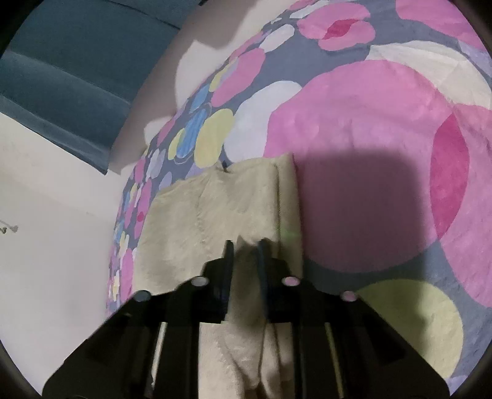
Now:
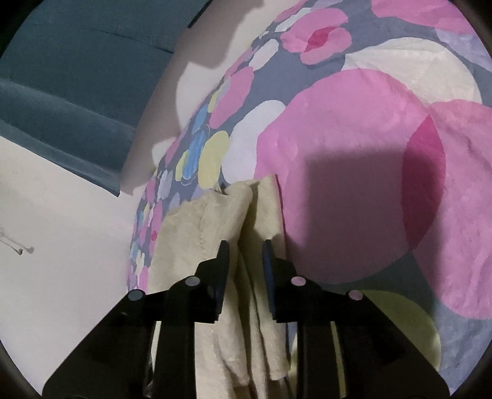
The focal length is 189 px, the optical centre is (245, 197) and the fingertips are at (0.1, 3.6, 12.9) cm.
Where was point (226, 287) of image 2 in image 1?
[231, 287]
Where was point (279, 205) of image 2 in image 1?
[295, 184]
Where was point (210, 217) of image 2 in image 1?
[211, 195]
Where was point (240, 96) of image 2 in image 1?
[249, 75]
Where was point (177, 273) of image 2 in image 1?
[169, 257]
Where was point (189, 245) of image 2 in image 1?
[184, 225]
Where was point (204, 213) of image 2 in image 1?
[204, 190]
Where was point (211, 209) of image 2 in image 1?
[212, 186]
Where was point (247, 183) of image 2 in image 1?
[258, 160]
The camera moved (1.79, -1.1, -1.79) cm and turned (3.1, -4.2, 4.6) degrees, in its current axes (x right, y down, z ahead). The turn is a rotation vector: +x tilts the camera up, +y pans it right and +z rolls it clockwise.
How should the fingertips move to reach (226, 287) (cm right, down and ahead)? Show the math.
In image 1: (231, 287)
Lens distortion: small
With the camera's turn undone = (231, 287) rotated by (-3.1, 4.2, -4.6) degrees = (253, 300)
Shift in x = 253 - 226 = 27 px
Pixels from centre = 253 - 245 = 8 px
Depth = (focal length * move right - pixels from centre * move ahead) / shift = (189 * 1.79 - 8 * (-1.79)) / 27 = (338.31 - (-14.32)) / 27 = 352.63 / 27 = 13.1 cm
Right of the camera ≈ -1.4 cm
Down from the camera ≈ 6.9 cm
From the fingertips = (right, down, depth) - fingertips = (-1.4, 6.9, 13.1) - (0.1, 3.6, 12.9) = (-1.5, 3.3, 0.2) cm
Is that point where the fingertips would close? no
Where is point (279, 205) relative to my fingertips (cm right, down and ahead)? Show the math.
In image 1: (295, 184)
Lens distortion: small
With the camera's turn undone = (295, 184) rotated by (-3.1, 4.2, -4.6) degrees = (309, 189)
Shift in x = 309 - 279 = 30 px
Pixels from centre = 309 - 245 = 64 px
Depth = (focal length * move right - pixels from centre * move ahead) / shift = (189 * 1.79 - 64 * (-1.79)) / 30 = (338.31 - (-114.56)) / 30 = 452.87 / 30 = 15.1 cm
Right of the camera = (x - centre x) * depth / focal length = (279 - 245) * 15.1 / 189 = 2.7 cm
Down from the camera = (y - centre y) * depth / focal length = (205 - 197) * 15.1 / 189 = 0.6 cm
From the fingertips = (right, down, depth) - fingertips = (2.7, 0.6, 15.1) - (0.1, 3.6, 12.9) = (2.6, -3.0, 2.2) cm
Is that point where the fingertips would close? no
